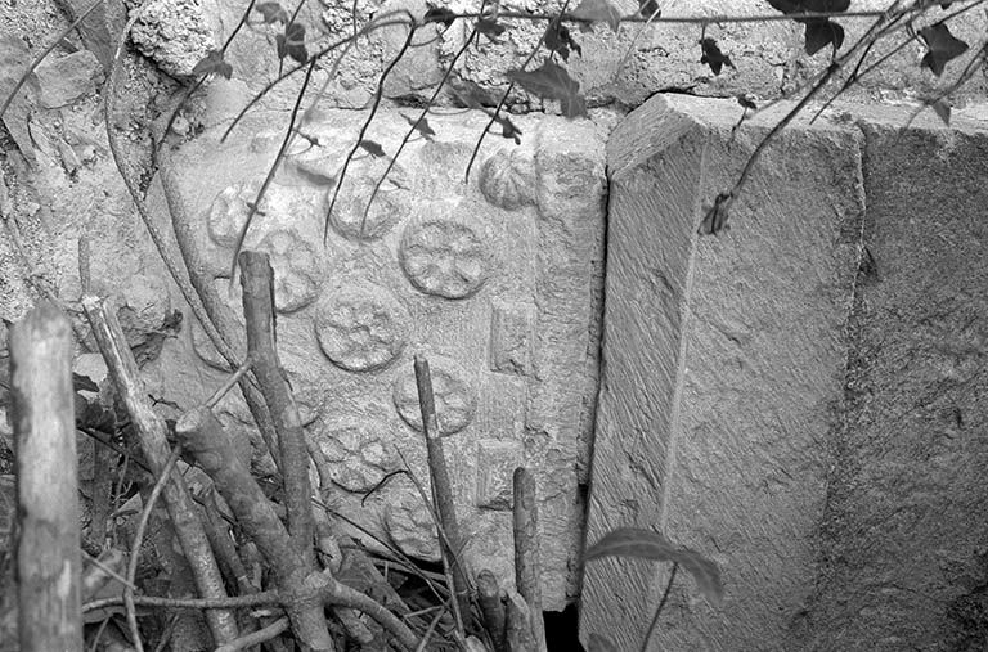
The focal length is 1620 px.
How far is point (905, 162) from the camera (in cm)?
143.8
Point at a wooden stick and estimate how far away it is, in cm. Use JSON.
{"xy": [157, 463], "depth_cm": 120.1}
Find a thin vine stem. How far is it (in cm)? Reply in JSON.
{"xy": [272, 172], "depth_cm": 125.0}
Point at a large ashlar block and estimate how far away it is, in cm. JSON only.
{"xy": [425, 301], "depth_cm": 158.8}
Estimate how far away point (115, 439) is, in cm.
135.7
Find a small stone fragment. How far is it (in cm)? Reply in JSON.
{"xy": [67, 79], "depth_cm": 155.5}
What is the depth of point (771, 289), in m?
1.46
